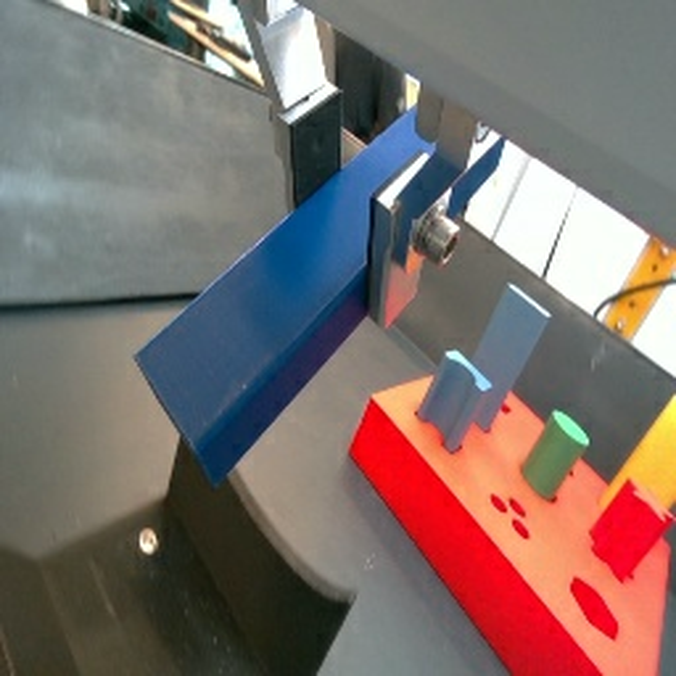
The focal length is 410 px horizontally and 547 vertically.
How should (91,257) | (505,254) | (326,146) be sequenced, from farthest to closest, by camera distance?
(505,254)
(91,257)
(326,146)

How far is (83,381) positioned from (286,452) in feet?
0.509

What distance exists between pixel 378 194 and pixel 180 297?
0.353 meters

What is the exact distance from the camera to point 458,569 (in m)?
0.304

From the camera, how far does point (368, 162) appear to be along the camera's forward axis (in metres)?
0.147

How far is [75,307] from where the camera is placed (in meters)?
0.342

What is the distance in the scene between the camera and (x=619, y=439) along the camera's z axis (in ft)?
1.560

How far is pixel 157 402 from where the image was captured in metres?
0.311

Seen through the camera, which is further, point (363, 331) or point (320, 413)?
point (363, 331)

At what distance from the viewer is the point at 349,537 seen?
304 millimetres

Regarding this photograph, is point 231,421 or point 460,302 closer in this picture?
point 231,421

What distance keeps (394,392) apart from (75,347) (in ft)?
0.858

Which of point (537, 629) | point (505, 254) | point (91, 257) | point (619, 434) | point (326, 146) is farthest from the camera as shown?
point (505, 254)

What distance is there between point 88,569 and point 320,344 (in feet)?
0.551

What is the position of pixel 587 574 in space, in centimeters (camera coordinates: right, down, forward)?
(19.3, 13.4, 30.7)

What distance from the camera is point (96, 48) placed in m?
0.386

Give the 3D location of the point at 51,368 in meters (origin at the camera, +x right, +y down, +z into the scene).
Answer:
(-0.197, 0.016, 0.289)

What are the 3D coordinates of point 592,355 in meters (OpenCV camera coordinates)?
(0.318, 0.016, 0.496)

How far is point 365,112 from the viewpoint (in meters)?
1.646

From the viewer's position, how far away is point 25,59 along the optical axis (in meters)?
0.338

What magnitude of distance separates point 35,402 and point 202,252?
0.209 meters

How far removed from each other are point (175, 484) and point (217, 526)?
0.040 metres

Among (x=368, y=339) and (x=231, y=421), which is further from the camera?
(x=368, y=339)
